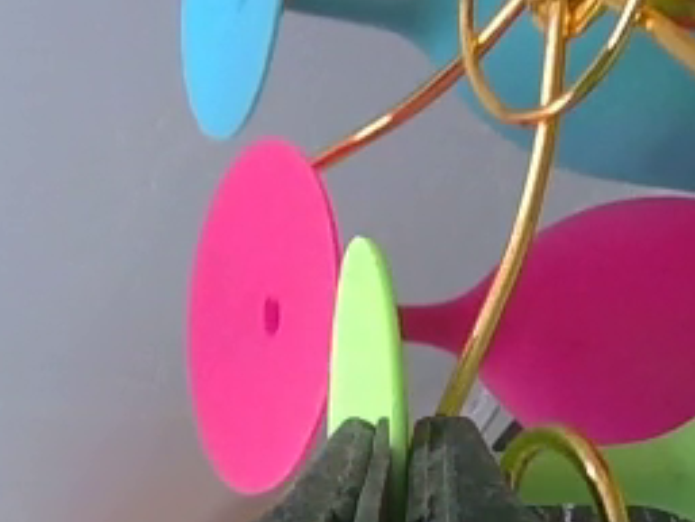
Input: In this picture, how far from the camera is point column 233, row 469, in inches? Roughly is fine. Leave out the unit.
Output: 9
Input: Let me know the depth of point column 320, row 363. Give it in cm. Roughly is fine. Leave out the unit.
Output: 21
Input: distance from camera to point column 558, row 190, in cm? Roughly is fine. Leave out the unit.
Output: 60
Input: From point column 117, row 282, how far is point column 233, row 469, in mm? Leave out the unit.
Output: 377
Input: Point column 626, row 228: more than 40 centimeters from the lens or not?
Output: No.
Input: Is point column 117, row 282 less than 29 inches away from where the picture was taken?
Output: Yes.
